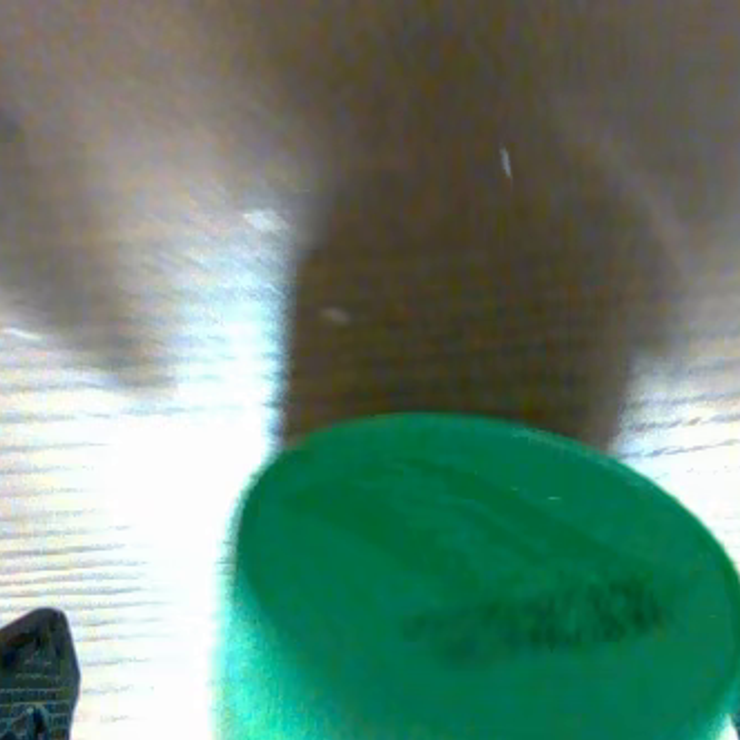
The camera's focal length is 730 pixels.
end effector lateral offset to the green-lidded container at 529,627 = 1.5 cm to the right
